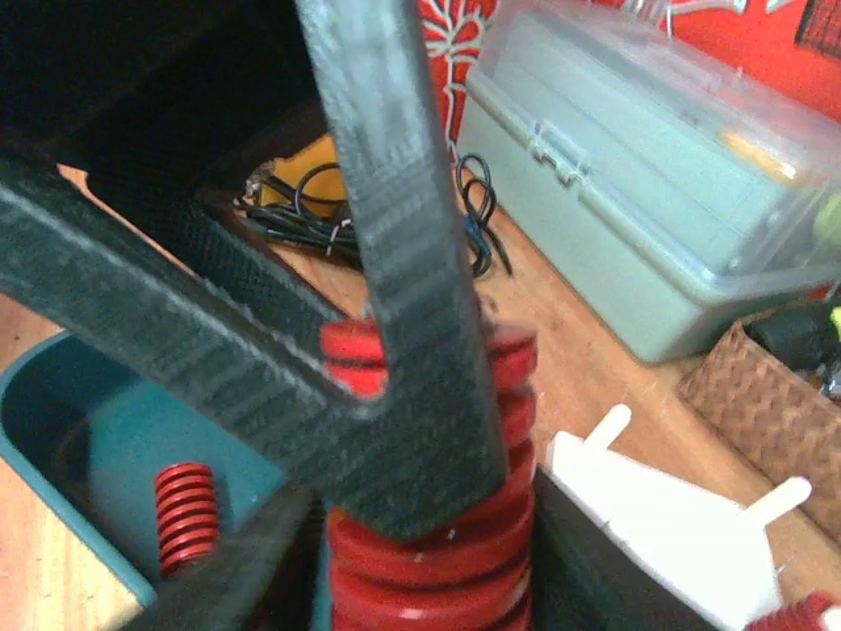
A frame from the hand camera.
### Measured only along the gripper's pointing direction, how far away from the fingertips is the large red spring at pixel (185, 489)? [centimeters]
12.3cm

### is the gripper right of the large red spring at pixel (185, 489)
True or false?
true

### Estimate the vertical offset, in the tool frame, from the end-effector axis to the large red spring at pixel (185, 489). [centimeters]
down by 13.0cm

